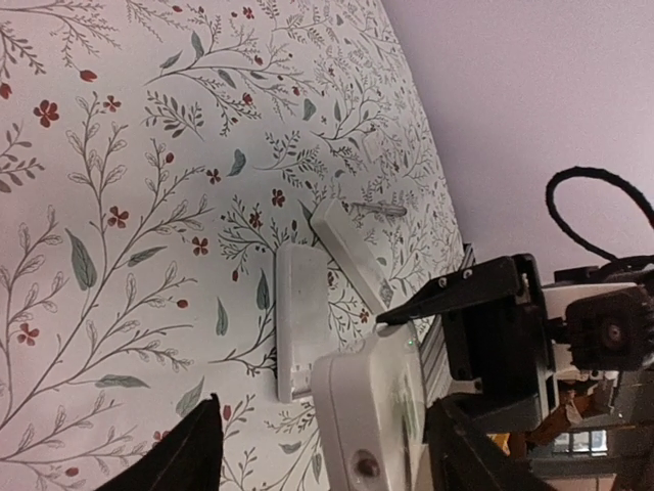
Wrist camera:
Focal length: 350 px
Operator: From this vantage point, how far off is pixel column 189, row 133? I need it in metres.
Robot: Approximately 0.234 metres
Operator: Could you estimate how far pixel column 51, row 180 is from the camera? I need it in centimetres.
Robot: Approximately 15.2 centimetres
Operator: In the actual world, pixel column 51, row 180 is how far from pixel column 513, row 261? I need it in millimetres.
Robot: Approximately 258 millimetres
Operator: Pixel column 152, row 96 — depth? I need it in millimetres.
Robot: Approximately 211 millimetres
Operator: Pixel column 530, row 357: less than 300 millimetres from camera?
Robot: Yes
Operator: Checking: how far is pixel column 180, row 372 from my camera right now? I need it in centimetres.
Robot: Approximately 20.0 centimetres
